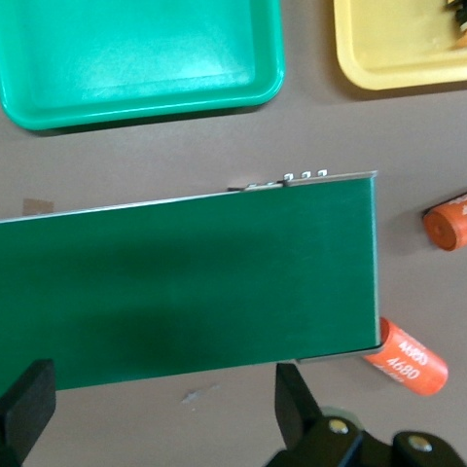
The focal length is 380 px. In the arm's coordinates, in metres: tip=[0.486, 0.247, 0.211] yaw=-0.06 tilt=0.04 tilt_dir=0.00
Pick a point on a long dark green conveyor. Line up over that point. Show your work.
Long dark green conveyor: at (165, 287)
Where the gripper would land: (171, 287)
Offset right in the image ≈ -0.005 m
Offset up in the image ≈ 0.001 m
Image right, in the arm's axes = (cos(yaw), sin(yaw)) = (cos(-0.06), sin(-0.06)) = (0.998, -0.060)
Image up, in the arm's axes = (-sin(yaw), cos(yaw)) = (0.060, 0.998)
Move = offset right × image right + offset up × image up = -0.005 × (0.998, -0.060) + 0.001 × (0.060, 0.998) = (-0.005, 0.001) m
Target = tip + move = (0.486, 0.247) + (-0.005, 0.001) = (0.481, 0.248) m
Length of the move = √((-0.005)² + 0.001²) = 0.005 m
Lined up to begin with (within 0.02 m)? 0.005 < 0.02, so yes
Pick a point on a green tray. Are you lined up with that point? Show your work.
Green tray: at (77, 62)
Where the gripper would land: (171, 287)
Offset right in the image ≈ -0.084 m
Offset up in the image ≈ 0.199 m
Image right, in the arm's axes = (cos(yaw), sin(yaw)) = (cos(-0.06), sin(-0.06)) = (0.998, -0.060)
Image up, in the arm's axes = (-sin(yaw), cos(yaw)) = (0.060, 0.998)
Move = offset right × image right + offset up × image up = -0.084 × (0.998, -0.060) + 0.199 × (0.060, 0.998) = (-0.072, 0.204) m
Target = tip + move = (0.486, 0.247) + (-0.072, 0.204) = (0.414, 0.451) m
Length of the move = √((-0.072)² + 0.204²) = 0.216 m
Lined up (within 0.02 m)? 0.216 ≥ 0.02, so no
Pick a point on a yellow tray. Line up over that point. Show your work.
Yellow tray: at (395, 43)
Where the gripper would land: (171, 287)
Offset right in the image ≈ 0.218 m
Offset up in the image ≈ 0.218 m
Image right, in the arm's axes = (cos(yaw), sin(yaw)) = (cos(-0.06), sin(-0.06)) = (0.998, -0.060)
Image up, in the arm's axes = (-sin(yaw), cos(yaw)) = (0.060, 0.998)
Move = offset right × image right + offset up × image up = 0.218 × (0.998, -0.060) + 0.218 × (0.060, 0.998) = (0.231, 0.204) m
Target = tip + move = (0.486, 0.247) + (0.231, 0.204) = (0.717, 0.451) m
Length of the move = √(0.231² + 0.204²) = 0.308 m
Lined up to begin with (within 0.02 m)? 0.308 ≥ 0.02, so no
